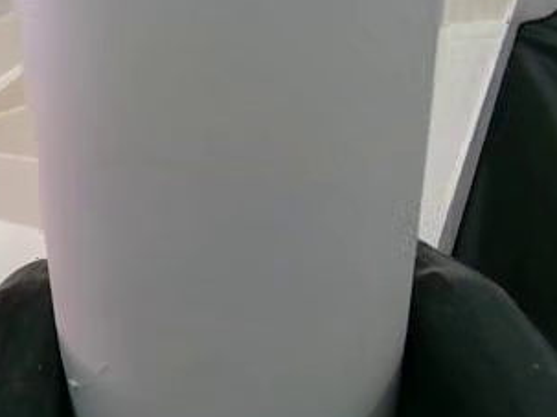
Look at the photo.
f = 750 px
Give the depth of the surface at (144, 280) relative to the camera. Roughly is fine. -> Approx. 6 centimeters.
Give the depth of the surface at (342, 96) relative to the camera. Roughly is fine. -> Approx. 6 centimeters.
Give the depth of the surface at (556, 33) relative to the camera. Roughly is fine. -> Approx. 61 centimeters.
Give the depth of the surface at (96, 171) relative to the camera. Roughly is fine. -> Approx. 6 centimeters.
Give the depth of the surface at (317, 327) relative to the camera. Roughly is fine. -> Approx. 6 centimeters.
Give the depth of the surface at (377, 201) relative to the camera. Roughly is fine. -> Approx. 6 centimeters.
